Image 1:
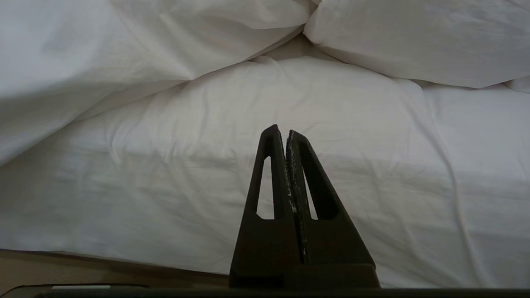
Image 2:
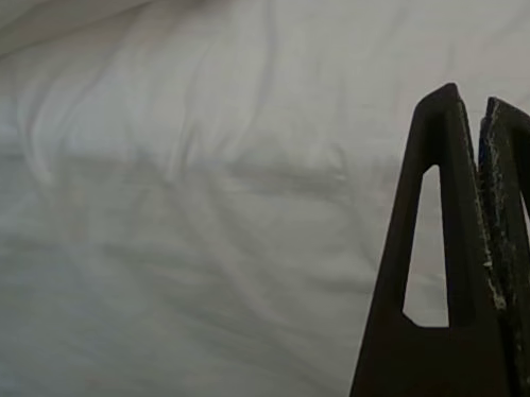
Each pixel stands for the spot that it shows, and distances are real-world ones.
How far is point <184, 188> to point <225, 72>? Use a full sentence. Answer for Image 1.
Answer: The real-world distance between point <184, 188> and point <225, 72> is approximately 13.9 cm.
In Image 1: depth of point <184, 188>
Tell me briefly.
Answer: Point <184, 188> appears at a camera distance of 28.8 cm.
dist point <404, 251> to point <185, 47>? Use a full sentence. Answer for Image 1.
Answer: Taking depth into account, point <404, 251> and point <185, 47> are 31.0 cm apart.
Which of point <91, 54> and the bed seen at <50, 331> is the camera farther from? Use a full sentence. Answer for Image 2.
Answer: Of point <91, 54> and the bed seen at <50, 331>, the one with the larger depth is the bed seen at <50, 331>.
